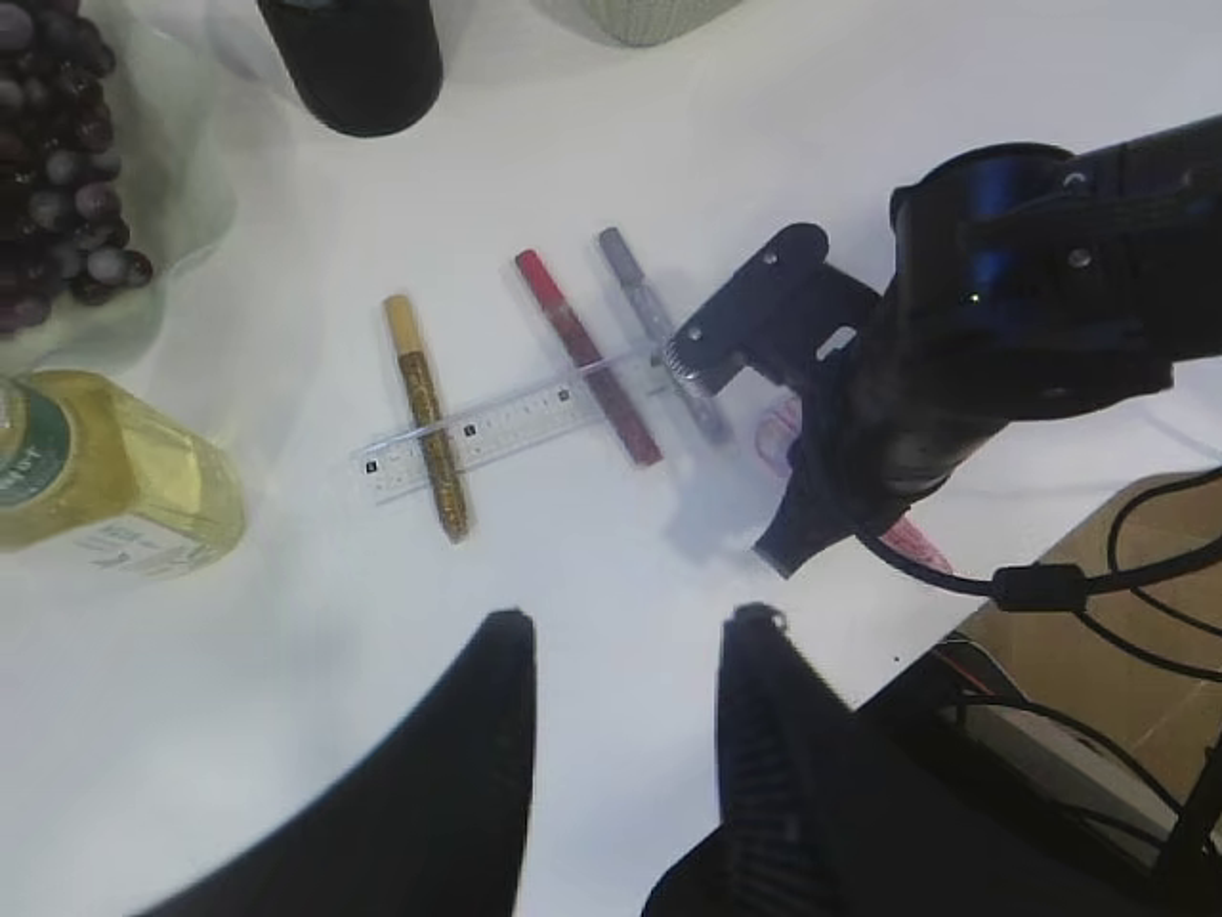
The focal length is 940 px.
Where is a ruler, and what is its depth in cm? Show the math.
Location: (510, 425)
Endpoints: (503, 398), (523, 450)
Apparent size = √((523 - 503)² + (450 - 398)²) = 56 px
Actual size ≈ 2.8 cm
Depth = focal length × actual size / apparent size = 940 × 2.8 / 56 = 47.0 cm
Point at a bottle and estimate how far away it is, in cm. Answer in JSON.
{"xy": [111, 491], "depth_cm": 33.0}
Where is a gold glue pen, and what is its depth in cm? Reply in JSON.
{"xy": [413, 363], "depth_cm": 47.2}
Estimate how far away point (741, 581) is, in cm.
46.5
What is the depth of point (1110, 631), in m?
1.155
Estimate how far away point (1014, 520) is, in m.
0.480
